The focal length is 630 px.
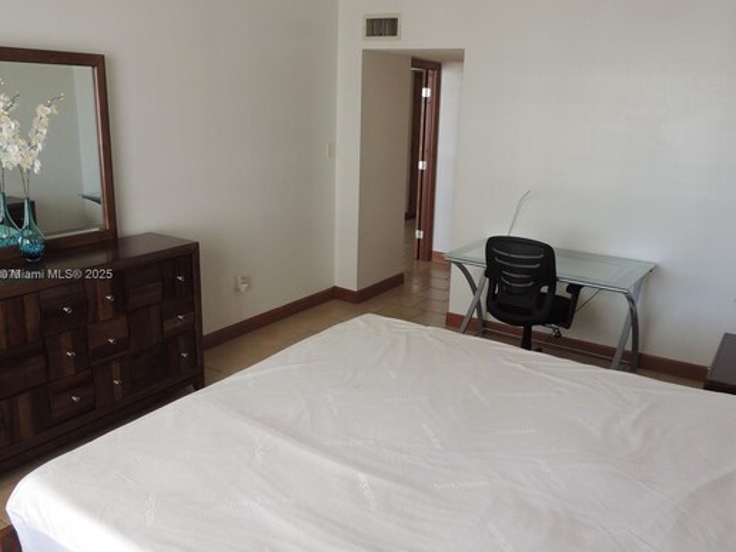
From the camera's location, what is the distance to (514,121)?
4140 millimetres

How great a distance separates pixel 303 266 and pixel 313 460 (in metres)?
3.23

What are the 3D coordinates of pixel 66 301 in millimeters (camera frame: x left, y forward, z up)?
(1289, 2752, -110)

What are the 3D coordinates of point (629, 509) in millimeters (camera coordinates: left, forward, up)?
(-648, 1551, -578)

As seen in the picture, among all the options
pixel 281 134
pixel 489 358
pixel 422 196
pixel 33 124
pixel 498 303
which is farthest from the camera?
pixel 422 196

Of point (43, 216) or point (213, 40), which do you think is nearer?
point (43, 216)

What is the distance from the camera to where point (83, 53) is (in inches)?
122

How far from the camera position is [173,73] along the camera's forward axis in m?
3.59

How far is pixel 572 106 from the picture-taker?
3912 millimetres

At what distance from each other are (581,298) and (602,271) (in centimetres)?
58

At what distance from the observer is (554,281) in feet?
11.5

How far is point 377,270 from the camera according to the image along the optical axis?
5414 mm

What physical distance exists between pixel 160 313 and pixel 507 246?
1885mm

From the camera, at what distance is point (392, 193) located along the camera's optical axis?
5.40 meters

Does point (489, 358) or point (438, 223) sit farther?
point (438, 223)

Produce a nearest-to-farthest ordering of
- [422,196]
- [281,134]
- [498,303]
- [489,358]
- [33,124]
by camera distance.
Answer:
[489,358], [33,124], [498,303], [281,134], [422,196]

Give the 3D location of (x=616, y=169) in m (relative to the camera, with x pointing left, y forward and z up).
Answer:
(-1.53, 3.84, 0.66)

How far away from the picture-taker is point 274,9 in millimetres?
4186

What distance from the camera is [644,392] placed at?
2.20 meters

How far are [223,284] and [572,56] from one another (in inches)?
104

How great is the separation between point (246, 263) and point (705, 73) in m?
3.02

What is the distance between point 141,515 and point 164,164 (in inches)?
99.2

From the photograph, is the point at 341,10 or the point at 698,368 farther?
the point at 341,10
